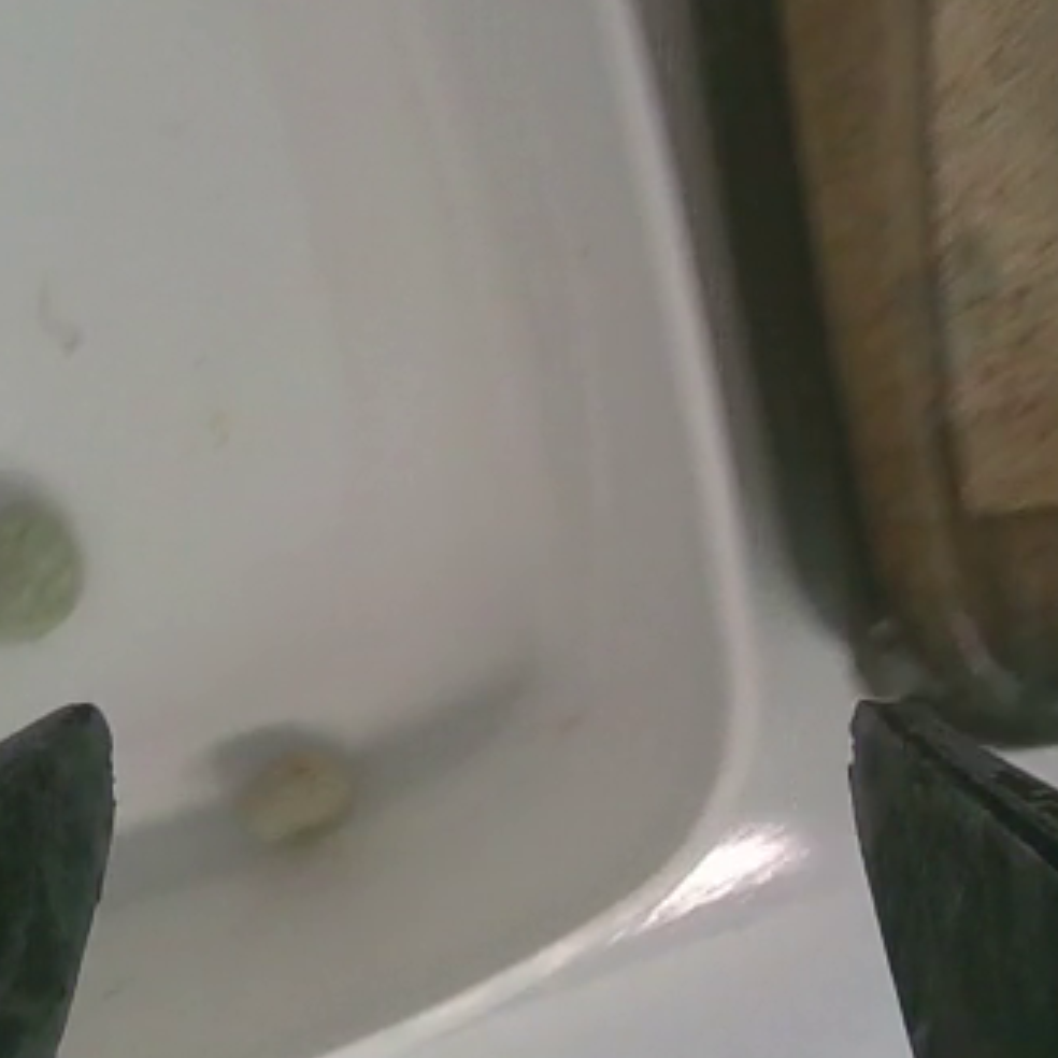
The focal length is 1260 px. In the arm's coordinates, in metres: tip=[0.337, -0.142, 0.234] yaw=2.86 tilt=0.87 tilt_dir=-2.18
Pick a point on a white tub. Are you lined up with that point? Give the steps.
White tub: at (175, 166)
Spot straight below the gripper: (221, 601)
Offset right in the picture ≈ -0.010 m
Offset up in the picture ≈ 0.117 m
Picture right, in the arm's axes = (cos(yaw), sin(yaw)) = (cos(2.86), sin(2.86)) = (-0.961, 0.278)
Picture up, in the arm's axes = (-sin(yaw), cos(yaw)) = (-0.278, -0.961)
Move = offset right × picture right + offset up × picture up = -0.010 × (-0.961, 0.278) + 0.117 × (-0.278, -0.961) = (-0.023, -0.115) m
Goal = tip + move = (0.337, -0.142) + (-0.023, -0.115) = (0.314, -0.257) m
Distance to move = √((-0.023)² + (-0.115)²) = 0.117 m
Lined up (within 0.02 m)? 0.117 ≥ 0.02, so no
